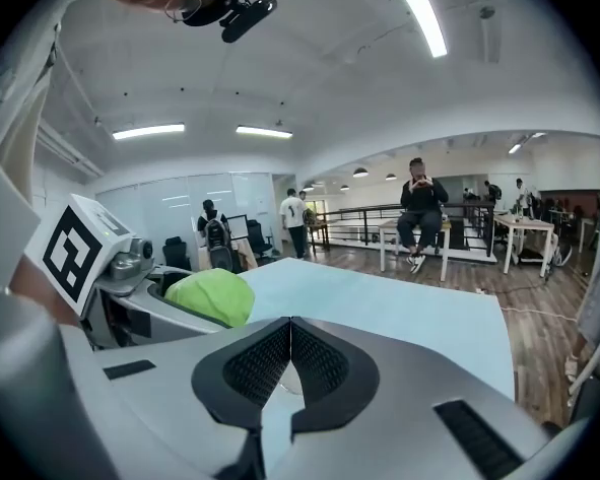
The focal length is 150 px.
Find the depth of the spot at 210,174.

2.9 metres.

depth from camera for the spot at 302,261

1.0 metres.

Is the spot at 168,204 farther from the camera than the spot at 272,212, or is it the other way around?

The spot at 272,212.

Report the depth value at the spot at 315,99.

2.6 metres.

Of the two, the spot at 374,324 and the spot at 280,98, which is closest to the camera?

The spot at 374,324.

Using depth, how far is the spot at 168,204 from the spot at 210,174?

1.1 metres.

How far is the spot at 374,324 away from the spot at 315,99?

3.9 metres.

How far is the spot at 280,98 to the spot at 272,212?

2.6 metres.

